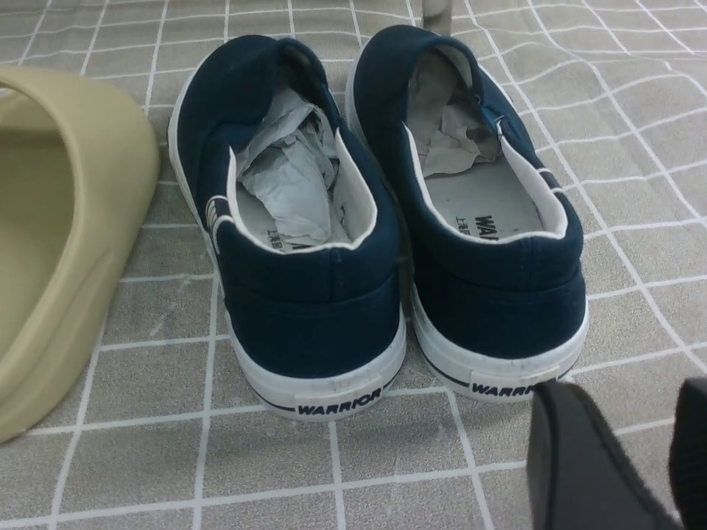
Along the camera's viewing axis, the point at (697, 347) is 295 millimetres out.
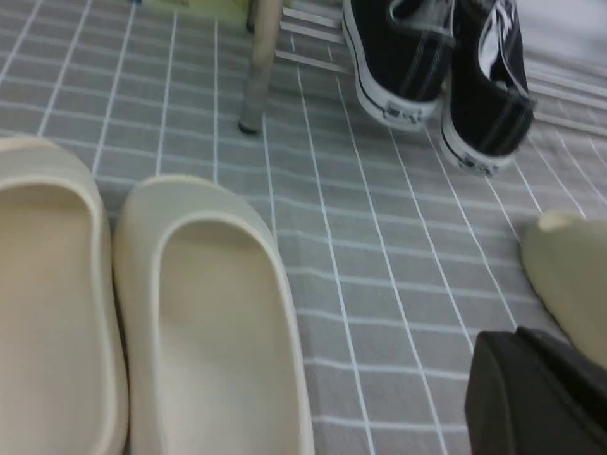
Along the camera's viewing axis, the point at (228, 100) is 590 millimetres out.
